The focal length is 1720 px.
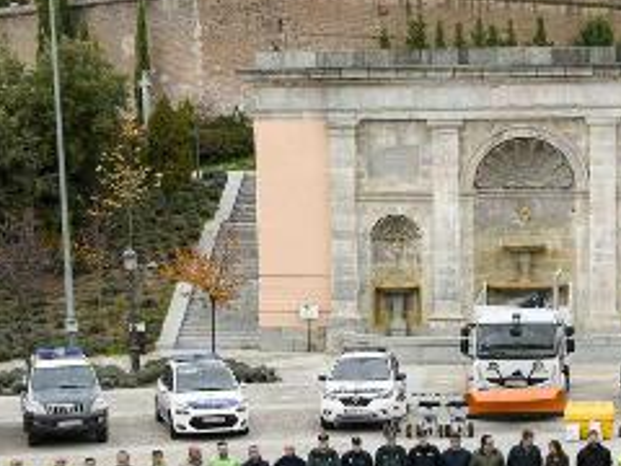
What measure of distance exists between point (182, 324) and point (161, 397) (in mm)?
13292

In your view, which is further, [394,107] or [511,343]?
[394,107]

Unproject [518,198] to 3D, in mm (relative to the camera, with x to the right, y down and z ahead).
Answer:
(5129, -866, 42205)

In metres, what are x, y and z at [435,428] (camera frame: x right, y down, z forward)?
(2.20, 3.44, 30.14)

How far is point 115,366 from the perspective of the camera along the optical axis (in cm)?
4018

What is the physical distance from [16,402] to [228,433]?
741cm

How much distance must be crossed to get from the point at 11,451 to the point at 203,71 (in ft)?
137

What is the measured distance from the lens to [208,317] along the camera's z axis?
4566 centimetres

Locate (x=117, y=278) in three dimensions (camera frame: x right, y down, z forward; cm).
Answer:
(-542, 128, 4944)

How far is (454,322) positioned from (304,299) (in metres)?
3.82

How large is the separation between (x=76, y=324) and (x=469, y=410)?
45.7 feet

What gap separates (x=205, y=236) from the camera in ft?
169

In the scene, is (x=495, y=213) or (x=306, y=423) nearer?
(x=306, y=423)

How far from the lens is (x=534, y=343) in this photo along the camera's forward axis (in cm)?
3194

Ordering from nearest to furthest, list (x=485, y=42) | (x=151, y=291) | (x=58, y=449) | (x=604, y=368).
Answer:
(x=58, y=449) → (x=604, y=368) → (x=151, y=291) → (x=485, y=42)

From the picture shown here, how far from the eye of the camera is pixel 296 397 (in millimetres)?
35315

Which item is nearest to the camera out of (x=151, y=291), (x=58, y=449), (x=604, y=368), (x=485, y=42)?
(x=58, y=449)

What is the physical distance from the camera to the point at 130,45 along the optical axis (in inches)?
2851

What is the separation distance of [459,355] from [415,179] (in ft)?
15.0

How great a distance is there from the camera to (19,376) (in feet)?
126

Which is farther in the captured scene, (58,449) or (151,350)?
(151,350)

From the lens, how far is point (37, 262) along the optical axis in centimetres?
4425

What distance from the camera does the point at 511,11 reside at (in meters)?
74.2
